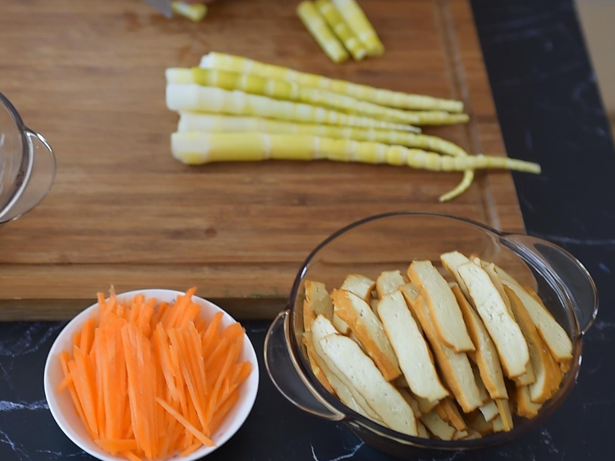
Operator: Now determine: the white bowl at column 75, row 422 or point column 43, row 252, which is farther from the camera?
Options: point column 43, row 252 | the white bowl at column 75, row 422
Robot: point column 43, row 252
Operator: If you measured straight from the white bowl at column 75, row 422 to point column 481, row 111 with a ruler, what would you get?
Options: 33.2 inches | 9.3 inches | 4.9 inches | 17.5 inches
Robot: 17.5 inches
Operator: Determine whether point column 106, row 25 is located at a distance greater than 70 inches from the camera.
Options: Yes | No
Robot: No
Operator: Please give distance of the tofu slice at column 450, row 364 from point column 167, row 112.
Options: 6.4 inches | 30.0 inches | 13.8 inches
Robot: 13.8 inches
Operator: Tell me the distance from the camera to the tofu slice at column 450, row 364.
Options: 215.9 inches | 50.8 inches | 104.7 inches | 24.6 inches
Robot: 24.6 inches
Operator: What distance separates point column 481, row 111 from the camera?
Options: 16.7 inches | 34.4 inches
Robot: 34.4 inches
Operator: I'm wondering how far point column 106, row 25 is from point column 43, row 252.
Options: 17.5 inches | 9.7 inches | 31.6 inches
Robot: 9.7 inches
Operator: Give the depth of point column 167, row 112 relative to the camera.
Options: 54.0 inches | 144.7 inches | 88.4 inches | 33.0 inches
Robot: 33.0 inches
